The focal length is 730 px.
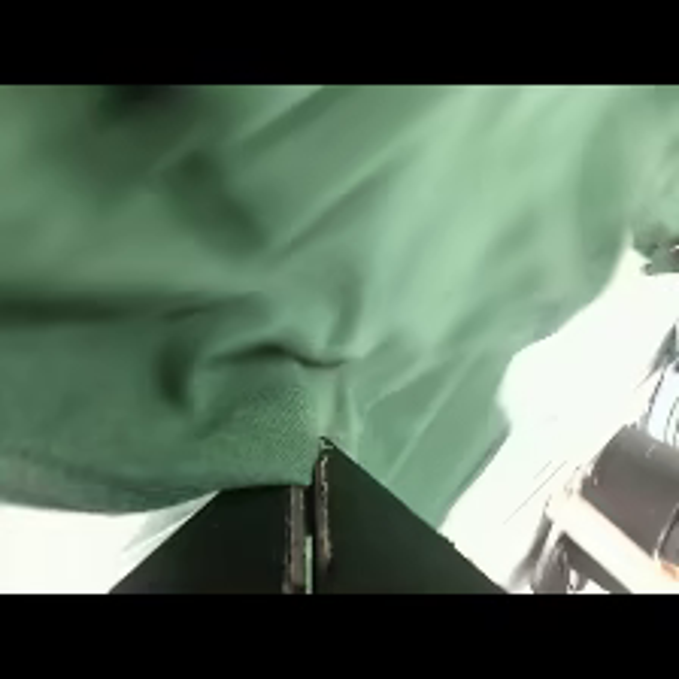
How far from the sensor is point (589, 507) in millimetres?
581

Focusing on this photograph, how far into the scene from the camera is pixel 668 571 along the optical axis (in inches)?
21.09

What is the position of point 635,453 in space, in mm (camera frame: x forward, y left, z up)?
(606, -266, -85)

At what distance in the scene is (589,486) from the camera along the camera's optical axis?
60.5cm

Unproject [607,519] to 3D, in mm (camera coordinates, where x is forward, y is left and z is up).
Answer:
(576, -231, -134)

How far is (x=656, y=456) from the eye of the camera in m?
0.599

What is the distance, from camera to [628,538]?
55.8cm

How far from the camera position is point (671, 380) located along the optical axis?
0.700 meters

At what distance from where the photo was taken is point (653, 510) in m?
0.567

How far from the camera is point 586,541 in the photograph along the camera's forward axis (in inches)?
21.88

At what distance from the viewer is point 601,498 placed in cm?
59.2
